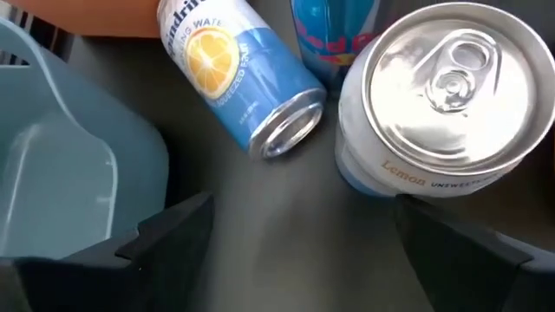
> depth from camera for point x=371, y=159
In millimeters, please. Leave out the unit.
95
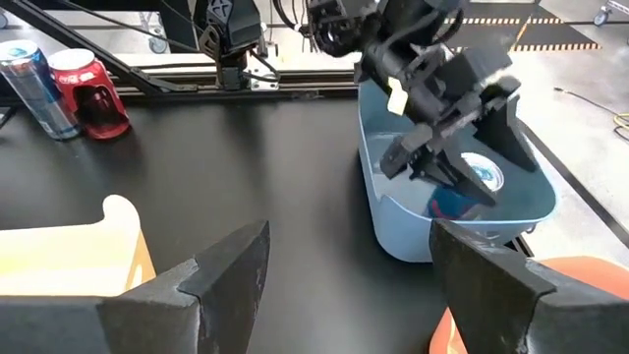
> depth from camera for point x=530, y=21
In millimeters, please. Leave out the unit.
3235
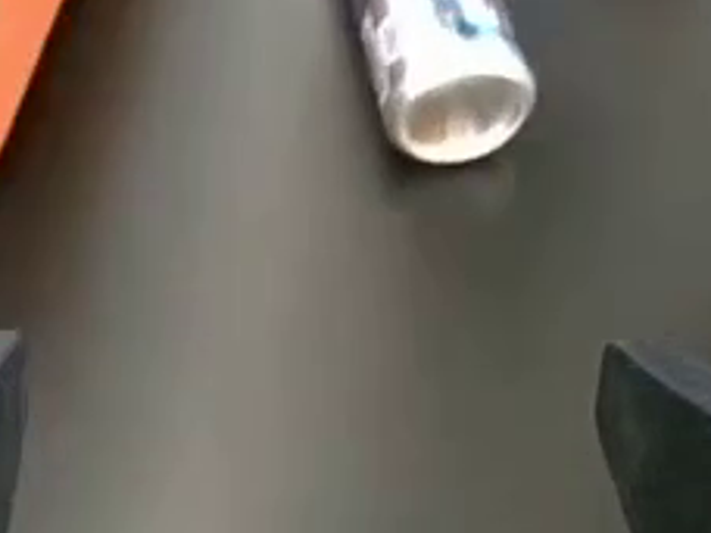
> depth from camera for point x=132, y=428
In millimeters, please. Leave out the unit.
320
